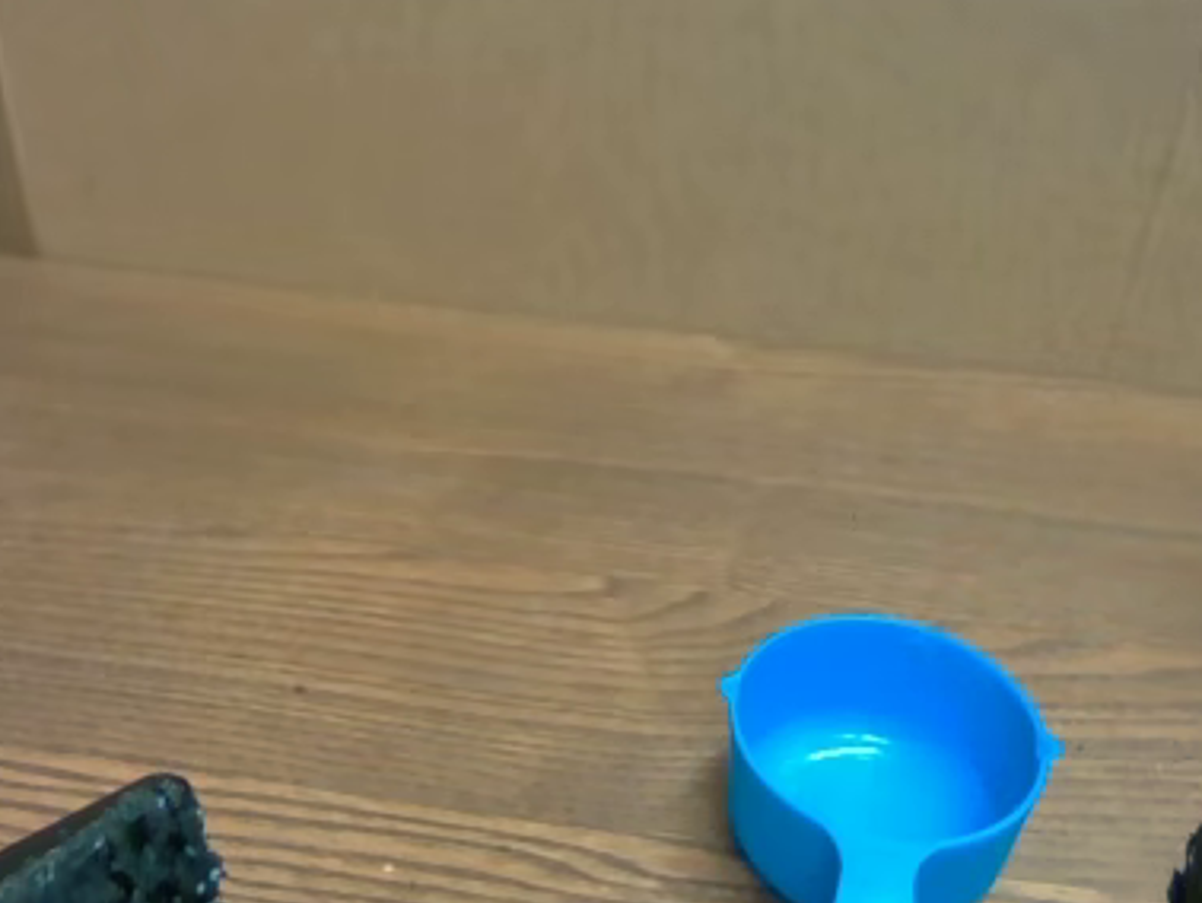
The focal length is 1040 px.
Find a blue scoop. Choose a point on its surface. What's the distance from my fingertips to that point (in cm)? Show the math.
Where the fingertips would meet: at (709, 834), depth: about 9.5 cm
Blue scoop: at (895, 751), depth: about 32.2 cm
Ahead = object depth - fingertip depth = 32.2 - 9.5 = 22.7 cm
Right of the fingertips: about 5.6 cm
Down from the fingertips: about 5.5 cm
Straight-line distance = sqrt(ahead^2 + right^2 + down^2) = sqrt(22.7^2 + 5.6^2 + 5.5^2) = 24.0 cm
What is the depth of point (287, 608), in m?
0.372
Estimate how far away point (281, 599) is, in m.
0.375
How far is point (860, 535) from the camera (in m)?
0.445
